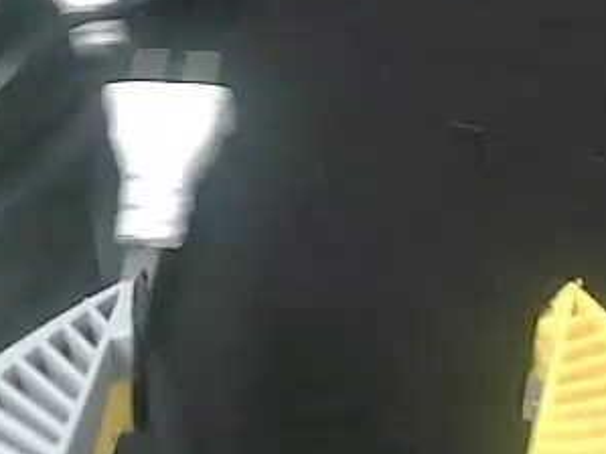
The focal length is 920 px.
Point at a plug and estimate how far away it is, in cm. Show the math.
Position in the image: (169, 126)
Edge pixels: (114, 148), (217, 148)
Span in the image = 217 - 114 = 103 px
Real span ≈ 2.4 cm
Distance = focal length * real span / span in the image = 920 * 2.4 / 103 = 21.4 cm
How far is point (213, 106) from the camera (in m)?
0.213
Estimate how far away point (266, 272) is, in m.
0.203
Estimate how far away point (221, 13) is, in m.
0.243
